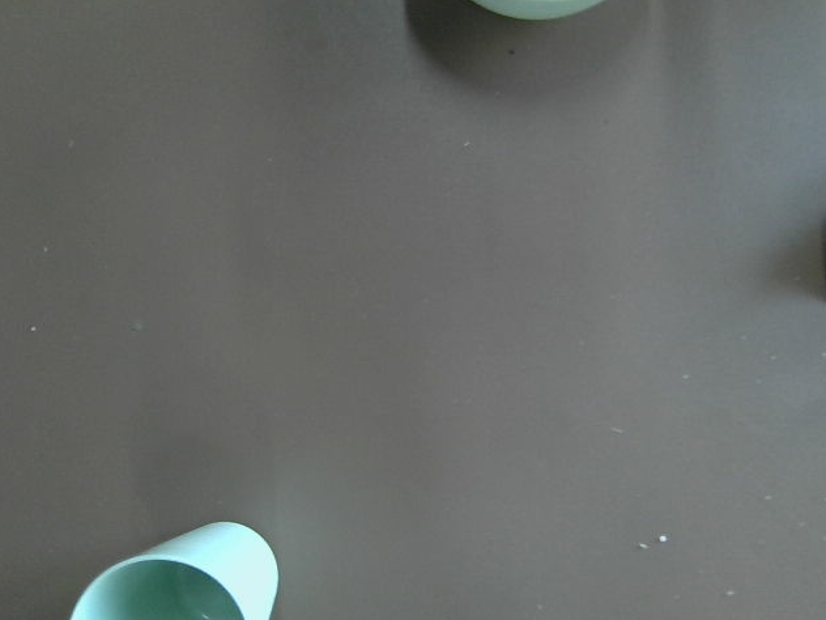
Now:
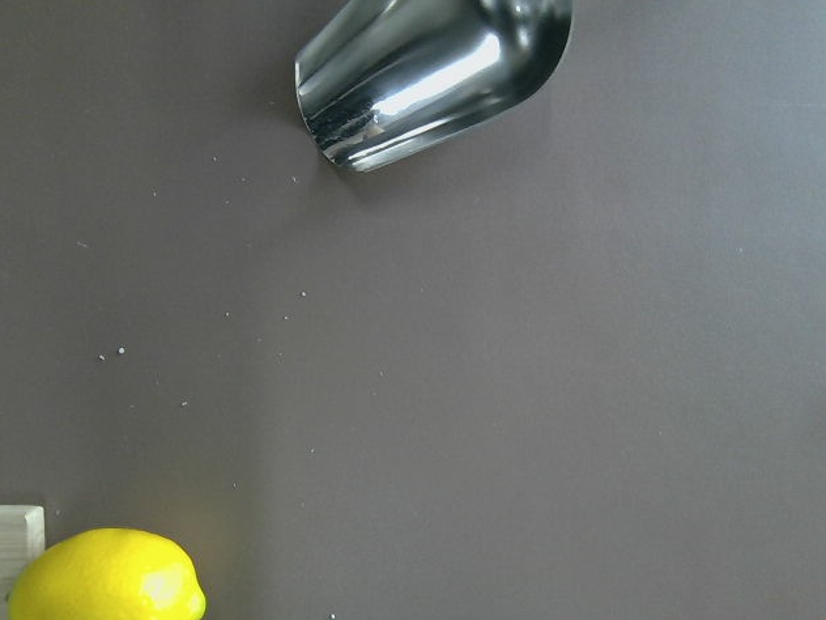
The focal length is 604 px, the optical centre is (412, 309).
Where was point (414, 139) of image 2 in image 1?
out of view
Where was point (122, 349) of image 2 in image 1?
[663, 537]
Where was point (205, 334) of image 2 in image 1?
[746, 518]
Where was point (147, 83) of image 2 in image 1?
[671, 267]
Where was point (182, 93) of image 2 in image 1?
[706, 275]
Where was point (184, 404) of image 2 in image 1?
[729, 594]
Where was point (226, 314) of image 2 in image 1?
[766, 497]
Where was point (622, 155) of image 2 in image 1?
out of view
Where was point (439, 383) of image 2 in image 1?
out of view
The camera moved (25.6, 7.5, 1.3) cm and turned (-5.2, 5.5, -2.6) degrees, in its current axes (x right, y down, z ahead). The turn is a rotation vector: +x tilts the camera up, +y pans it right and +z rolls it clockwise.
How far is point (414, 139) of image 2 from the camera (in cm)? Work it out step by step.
In image 1: out of view, so can't triangulate
Depth ≈ 32.1 cm
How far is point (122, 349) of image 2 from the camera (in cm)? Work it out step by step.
In image 1: (663, 537)
Lens distortion: small
With the camera's turn undone = (663, 537) rotated by (5.2, -5.5, 2.6) degrees = (583, 479)
Disparity in x = 583 - 122 = 461 px
Pixels from centre = 583 - 412 = 171 px
Depth = (focal length × move right - pixels from centre × move ahead) / disparity = (604 × 25.6 - 171 × 1.3) / 461 = (15462.4 - 222.3) / 461 = 15240.1 / 461 = 33.1 cm
